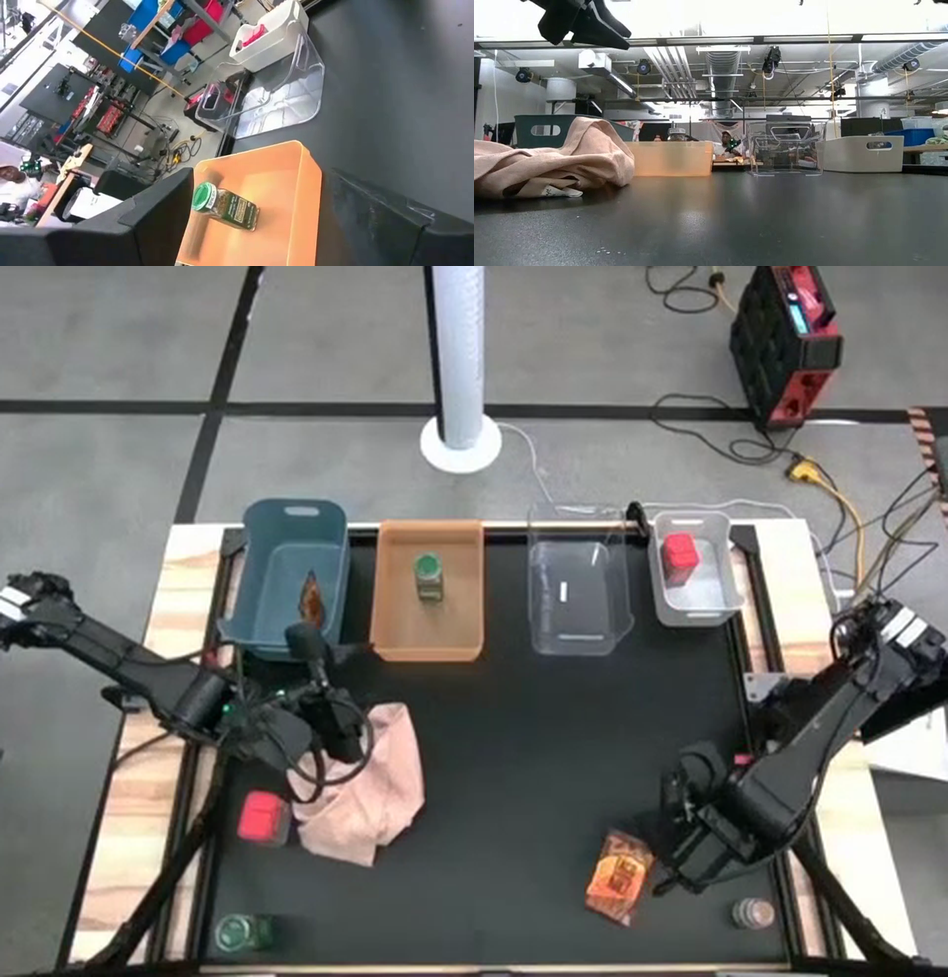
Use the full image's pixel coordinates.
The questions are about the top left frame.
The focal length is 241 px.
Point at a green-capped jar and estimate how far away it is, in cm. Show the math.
Pixel: (221, 207)
Opposite edges: (219, 221), (231, 192)
Span in pixels = √((231 - 219)² + (221 - 192)²) = 31 px
Real span ≈ 4.7 cm
Depth = focal length · real span / span in pixels = 241 · 4.7 / 31 = 36.5 cm
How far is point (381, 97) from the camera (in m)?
0.354
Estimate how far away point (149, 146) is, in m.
3.638
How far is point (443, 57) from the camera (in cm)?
31.9
